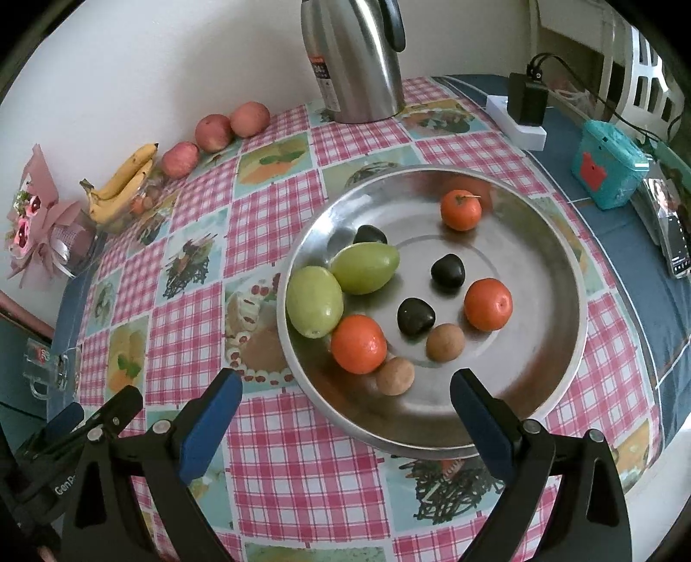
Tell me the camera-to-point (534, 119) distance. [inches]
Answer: 8.1
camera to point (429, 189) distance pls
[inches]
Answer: 8.7
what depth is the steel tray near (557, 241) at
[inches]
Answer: 6.1
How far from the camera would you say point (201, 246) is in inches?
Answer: 11.4
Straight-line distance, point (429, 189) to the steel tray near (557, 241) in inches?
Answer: 4.9
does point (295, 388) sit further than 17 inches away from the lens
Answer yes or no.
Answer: no
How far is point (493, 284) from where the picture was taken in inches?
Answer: 6.2
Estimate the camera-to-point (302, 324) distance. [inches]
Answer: 6.5
